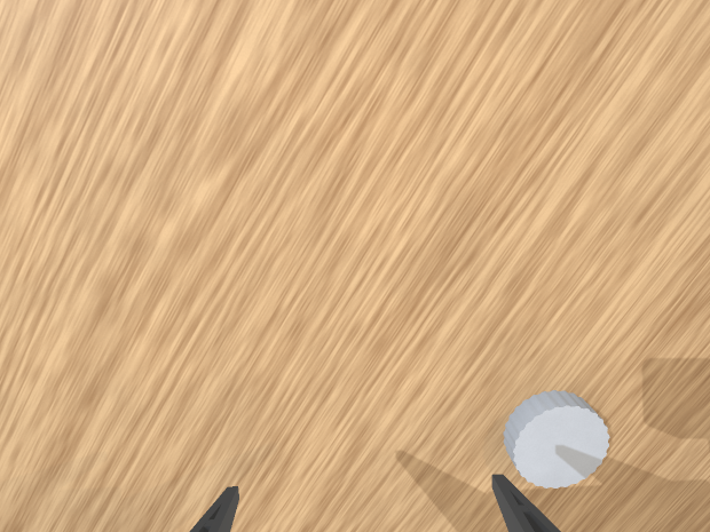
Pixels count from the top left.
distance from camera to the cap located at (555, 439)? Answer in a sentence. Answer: The z-distance from the camera to the cap located at (555, 439) is 0.244 m.
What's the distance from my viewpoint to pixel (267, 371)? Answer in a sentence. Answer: Pixel (267, 371) lies at roughly 0.239 m from the camera.
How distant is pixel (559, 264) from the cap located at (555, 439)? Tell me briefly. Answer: Straight-line distance, the cap located at (555, 439) to pixel (559, 264): 0.091 m.
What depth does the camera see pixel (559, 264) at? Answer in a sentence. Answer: The estimated depth of pixel (559, 264) from the camera is 0.231 m.
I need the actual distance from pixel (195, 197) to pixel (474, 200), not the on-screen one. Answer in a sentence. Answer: From pixel (195, 197) to pixel (474, 200) it is 0.127 m.
